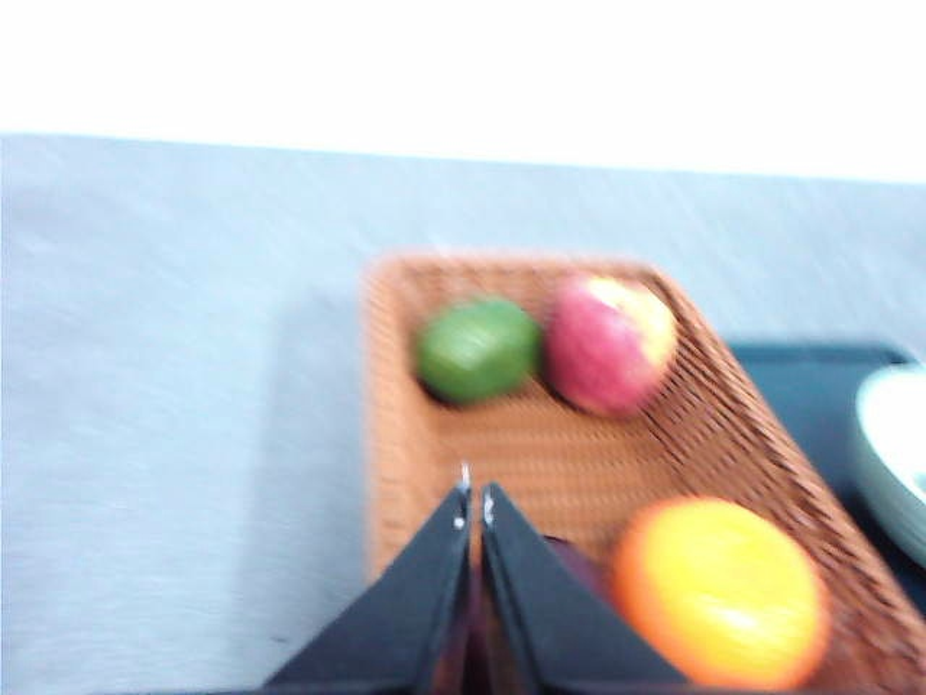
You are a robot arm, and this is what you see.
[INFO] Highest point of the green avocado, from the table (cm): 7
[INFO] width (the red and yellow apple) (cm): 7
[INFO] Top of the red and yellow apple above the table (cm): 8
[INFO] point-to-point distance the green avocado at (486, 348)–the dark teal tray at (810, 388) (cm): 24
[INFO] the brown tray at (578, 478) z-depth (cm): 35
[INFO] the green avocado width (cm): 7
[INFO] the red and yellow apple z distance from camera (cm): 35
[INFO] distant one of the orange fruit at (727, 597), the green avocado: green avocado
